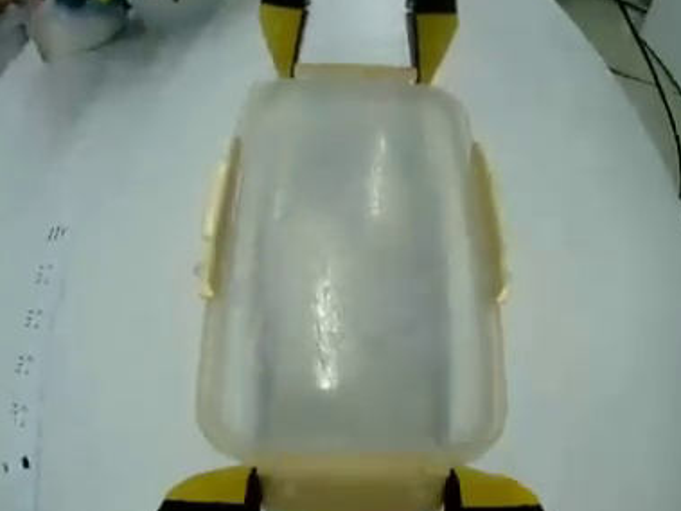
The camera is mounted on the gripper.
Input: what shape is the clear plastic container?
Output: it's a rectangle with rounded corners.
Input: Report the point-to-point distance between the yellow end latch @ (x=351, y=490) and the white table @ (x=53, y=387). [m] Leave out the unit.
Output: 0.269
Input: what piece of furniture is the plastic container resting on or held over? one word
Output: table
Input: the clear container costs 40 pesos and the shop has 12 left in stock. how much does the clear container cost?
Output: 40 pesos
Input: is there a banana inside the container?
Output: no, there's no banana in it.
